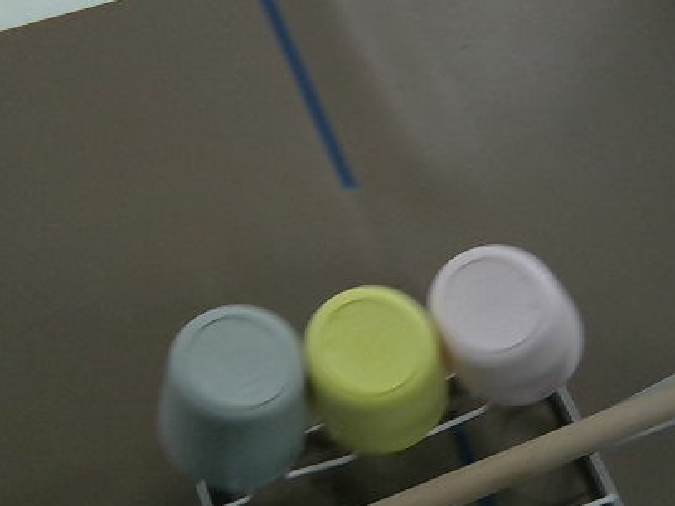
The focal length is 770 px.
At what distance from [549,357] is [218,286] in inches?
9.23

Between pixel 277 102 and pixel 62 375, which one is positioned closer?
pixel 62 375

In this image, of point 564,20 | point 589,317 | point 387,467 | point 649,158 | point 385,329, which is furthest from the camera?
point 564,20

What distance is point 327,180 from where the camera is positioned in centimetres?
54.3

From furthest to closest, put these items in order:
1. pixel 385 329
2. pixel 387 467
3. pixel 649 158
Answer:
1. pixel 649 158
2. pixel 387 467
3. pixel 385 329

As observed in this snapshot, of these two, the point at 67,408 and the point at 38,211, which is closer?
the point at 67,408

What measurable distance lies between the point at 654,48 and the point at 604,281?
0.652ft

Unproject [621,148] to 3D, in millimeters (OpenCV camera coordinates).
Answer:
(206, -76, 558)

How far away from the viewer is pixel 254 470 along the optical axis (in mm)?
366

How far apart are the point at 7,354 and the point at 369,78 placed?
0.310 m

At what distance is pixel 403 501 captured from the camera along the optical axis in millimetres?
304

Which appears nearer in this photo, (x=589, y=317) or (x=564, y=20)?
(x=589, y=317)

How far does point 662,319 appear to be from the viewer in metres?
0.510

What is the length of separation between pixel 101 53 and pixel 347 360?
343 mm

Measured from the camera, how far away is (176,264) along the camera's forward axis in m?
0.517

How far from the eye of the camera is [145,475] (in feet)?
1.530

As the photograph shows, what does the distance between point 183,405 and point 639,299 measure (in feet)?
1.065

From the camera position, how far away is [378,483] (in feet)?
1.531

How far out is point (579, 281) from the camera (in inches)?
20.43

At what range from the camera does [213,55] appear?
0.577 metres

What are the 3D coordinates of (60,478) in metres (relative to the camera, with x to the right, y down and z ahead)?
(-0.166, 0.136, 0.465)

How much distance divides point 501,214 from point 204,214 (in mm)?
204

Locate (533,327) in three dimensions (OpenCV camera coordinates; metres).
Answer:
(0.093, 0.035, 0.360)
